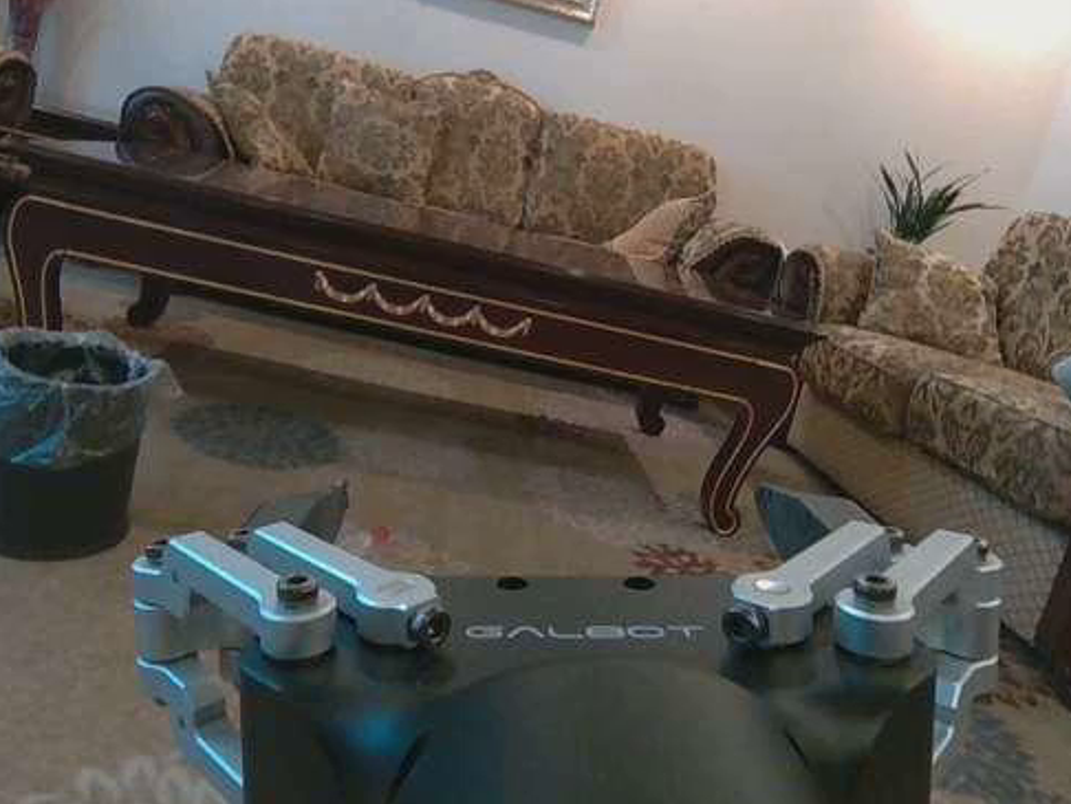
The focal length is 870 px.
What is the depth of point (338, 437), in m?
1.982
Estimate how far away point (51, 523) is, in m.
1.215
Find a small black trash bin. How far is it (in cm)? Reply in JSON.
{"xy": [60, 402], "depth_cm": 116.9}
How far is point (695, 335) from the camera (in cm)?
186.5
